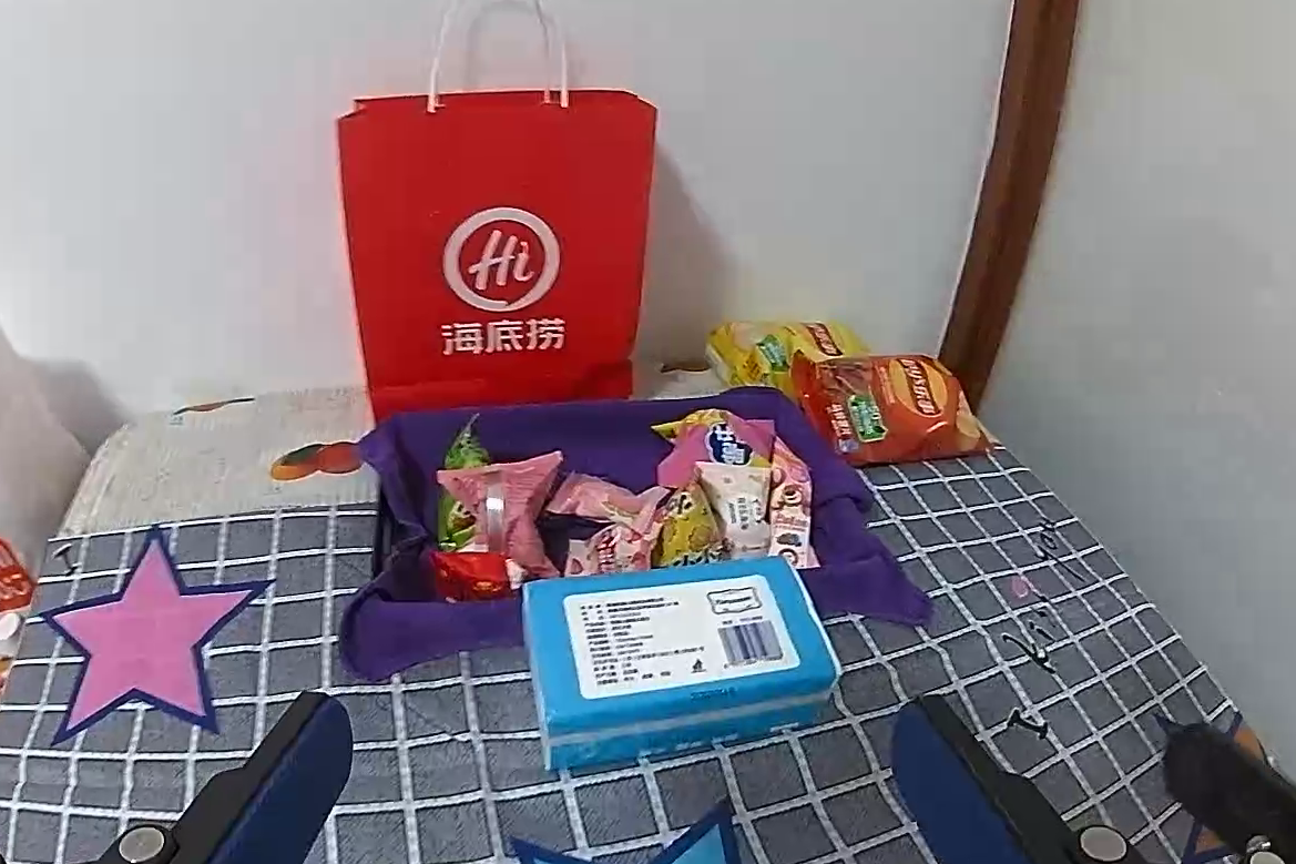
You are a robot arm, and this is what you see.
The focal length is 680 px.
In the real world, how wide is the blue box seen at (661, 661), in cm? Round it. 10 cm
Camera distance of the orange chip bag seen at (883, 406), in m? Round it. 0.56 m
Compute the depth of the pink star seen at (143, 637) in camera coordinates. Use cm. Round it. 37 cm
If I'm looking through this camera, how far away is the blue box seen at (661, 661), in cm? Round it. 33 cm
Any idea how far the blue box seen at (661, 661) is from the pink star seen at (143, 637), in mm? 340 mm
